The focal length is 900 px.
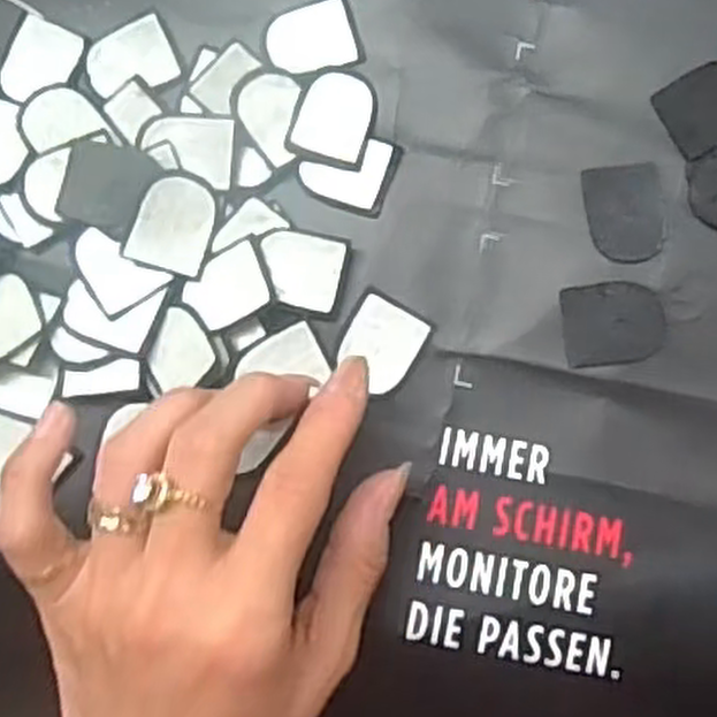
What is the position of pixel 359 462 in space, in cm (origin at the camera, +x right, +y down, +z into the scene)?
(0.2, 3.2, 30.4)

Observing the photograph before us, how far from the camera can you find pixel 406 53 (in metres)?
0.306

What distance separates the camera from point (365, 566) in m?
0.279

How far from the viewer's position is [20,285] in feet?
1.030

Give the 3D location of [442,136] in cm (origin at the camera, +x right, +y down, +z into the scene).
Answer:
(3.0, -7.9, 30.6)

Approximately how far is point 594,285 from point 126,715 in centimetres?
18.5

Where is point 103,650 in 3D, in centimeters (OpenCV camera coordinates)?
(-6.4, 7.3, 25.4)

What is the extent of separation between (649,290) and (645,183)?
0.038 metres

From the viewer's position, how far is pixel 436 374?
306 mm

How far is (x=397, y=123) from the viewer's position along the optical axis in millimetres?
307

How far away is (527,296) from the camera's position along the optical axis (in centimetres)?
30.4

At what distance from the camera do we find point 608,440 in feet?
0.978

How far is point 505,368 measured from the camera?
0.304m

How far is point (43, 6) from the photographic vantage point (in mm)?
318

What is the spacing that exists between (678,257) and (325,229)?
4.80 inches
